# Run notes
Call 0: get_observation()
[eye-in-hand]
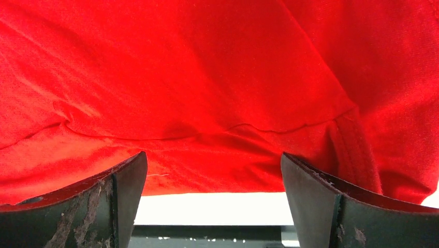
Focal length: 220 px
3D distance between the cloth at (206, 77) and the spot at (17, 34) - 4.8 in.
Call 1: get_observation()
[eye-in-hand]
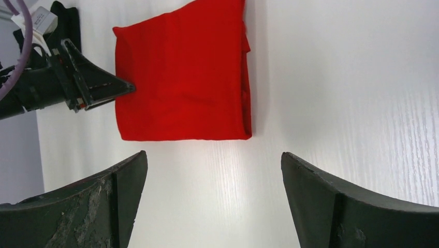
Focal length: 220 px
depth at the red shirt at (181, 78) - 14.4 in.
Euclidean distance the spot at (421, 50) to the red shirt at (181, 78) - 11.8 in.
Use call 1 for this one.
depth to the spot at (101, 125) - 19.9 in.
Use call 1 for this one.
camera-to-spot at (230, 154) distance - 13.1 in.
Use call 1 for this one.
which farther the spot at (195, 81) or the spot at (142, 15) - The spot at (142, 15).
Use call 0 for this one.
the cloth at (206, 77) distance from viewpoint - 5.0 in.
